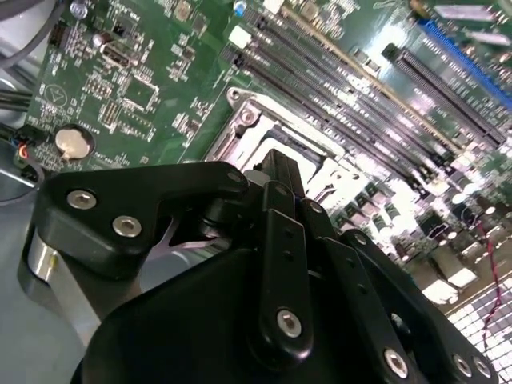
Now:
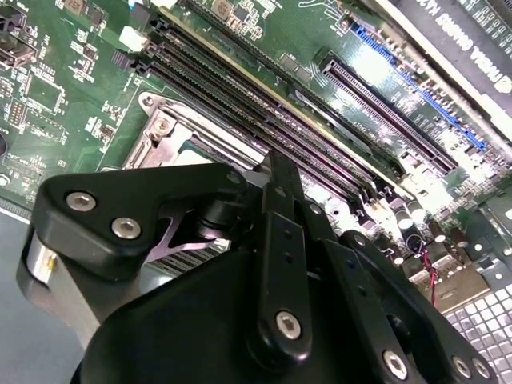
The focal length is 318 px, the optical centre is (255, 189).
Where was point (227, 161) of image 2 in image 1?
[301, 148]
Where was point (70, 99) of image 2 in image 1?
[163, 97]
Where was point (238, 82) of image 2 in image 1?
[316, 74]
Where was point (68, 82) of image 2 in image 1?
[163, 81]
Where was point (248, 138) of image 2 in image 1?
[322, 125]
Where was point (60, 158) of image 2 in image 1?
[144, 154]
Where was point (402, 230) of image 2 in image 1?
[455, 205]
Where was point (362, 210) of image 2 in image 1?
[422, 186]
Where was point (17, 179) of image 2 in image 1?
hidden
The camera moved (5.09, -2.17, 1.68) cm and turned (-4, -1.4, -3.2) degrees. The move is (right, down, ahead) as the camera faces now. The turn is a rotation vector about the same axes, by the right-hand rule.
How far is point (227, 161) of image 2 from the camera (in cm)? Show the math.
Same point in image 1: (301, 148)
Lens distortion: small
With the camera's turn undone = (301, 148) rotated by (4, 1.4, 3.2) degrees = (312, 128)
Parallax in x = 312 - 227 = 85 px
Pixels from centre = 312 - 255 = 57 px
Depth = (focal length * move right - pixels from centre * move ahead) / parallax = (318 * 5.09 - 57 * 1.68) / 85 = (1618.62 - 95.76) / 85 = 1522.86 / 85 = 17.9 cm
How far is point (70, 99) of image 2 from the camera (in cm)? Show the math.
Same point in image 1: (163, 97)
Lens distortion: small
With the camera's turn undone = (163, 97) rotated by (4, 1.4, 3.2) degrees = (175, 68)
Parallax in x = 175 - 70 = 105 px
Pixels from centre = 175 - 255 = -80 px
Depth = (focal length * move right - pixels from centre * move ahead) / parallax = (318 * 5.09 - (-80) * 1.68) / 105 = (1618.62 - (-134.4)) / 105 = 1753.02 / 105 = 16.7 cm
